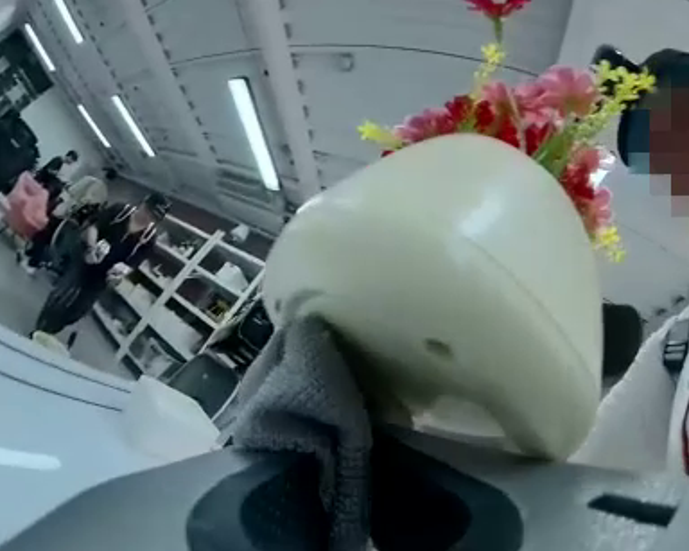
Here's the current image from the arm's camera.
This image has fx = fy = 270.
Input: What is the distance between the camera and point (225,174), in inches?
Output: Approximately 155.0 in.
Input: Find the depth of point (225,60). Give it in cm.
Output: About 226.8 cm.
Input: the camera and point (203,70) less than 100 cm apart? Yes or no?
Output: No
